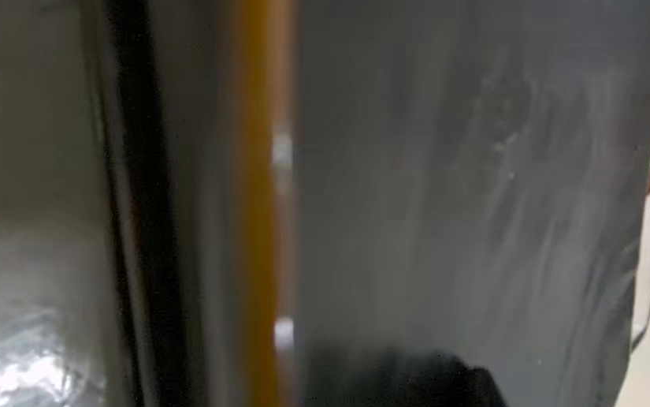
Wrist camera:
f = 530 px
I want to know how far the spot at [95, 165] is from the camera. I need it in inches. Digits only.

4.3

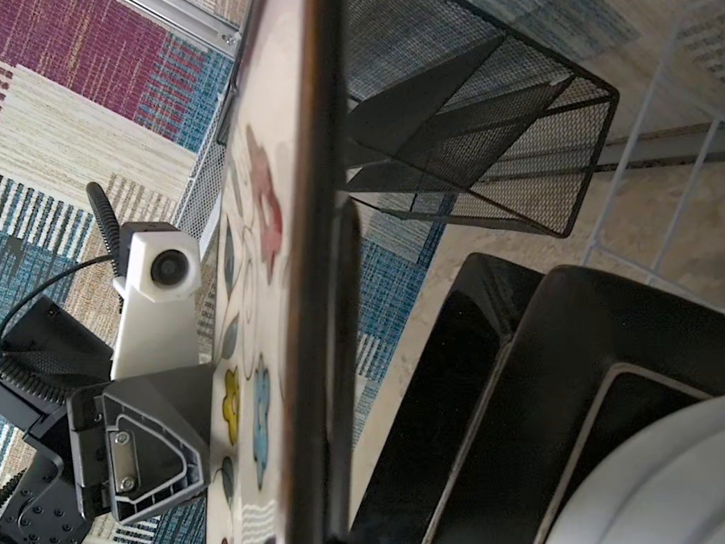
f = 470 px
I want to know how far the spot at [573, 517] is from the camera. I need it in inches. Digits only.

7.8

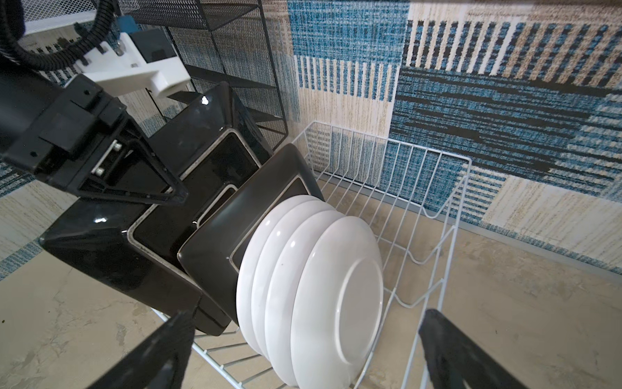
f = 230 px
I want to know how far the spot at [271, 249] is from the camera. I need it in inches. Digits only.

9.9

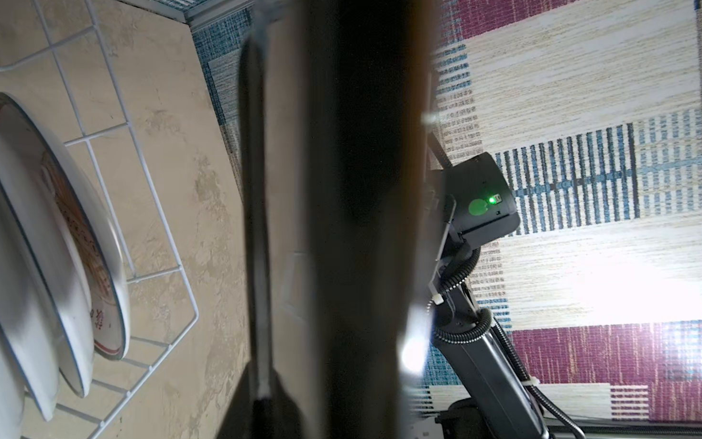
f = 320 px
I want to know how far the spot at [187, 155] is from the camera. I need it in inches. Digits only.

20.5

